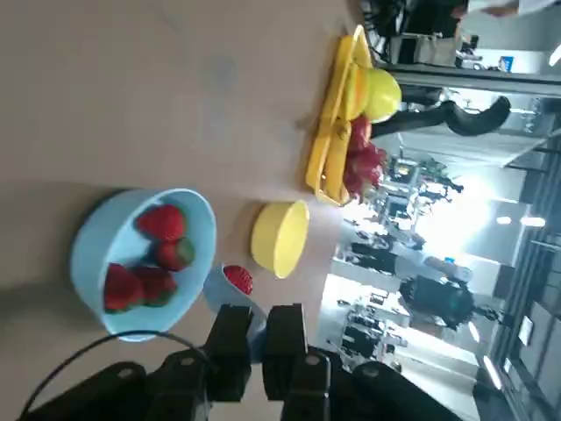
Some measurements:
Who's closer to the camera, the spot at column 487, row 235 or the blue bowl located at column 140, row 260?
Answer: The blue bowl located at column 140, row 260.
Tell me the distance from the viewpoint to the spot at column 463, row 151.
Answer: 5.82 m.
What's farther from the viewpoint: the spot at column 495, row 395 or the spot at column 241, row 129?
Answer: The spot at column 495, row 395.
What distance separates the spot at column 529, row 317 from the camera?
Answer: 5.53 m.
